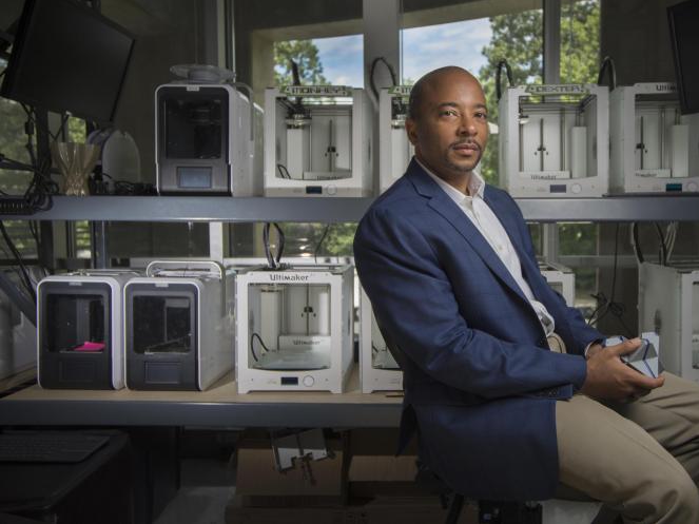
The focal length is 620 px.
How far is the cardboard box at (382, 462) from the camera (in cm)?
210.2
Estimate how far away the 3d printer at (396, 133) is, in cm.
206.8
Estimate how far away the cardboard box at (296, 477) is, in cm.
205.9
